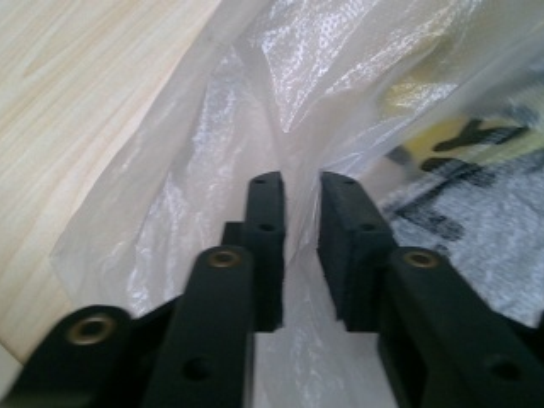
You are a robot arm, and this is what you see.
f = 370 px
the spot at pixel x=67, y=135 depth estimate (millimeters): 189
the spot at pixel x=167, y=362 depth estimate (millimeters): 51
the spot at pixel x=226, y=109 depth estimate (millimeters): 175
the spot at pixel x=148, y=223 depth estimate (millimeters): 173
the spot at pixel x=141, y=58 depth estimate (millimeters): 195
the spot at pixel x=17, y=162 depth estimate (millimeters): 188
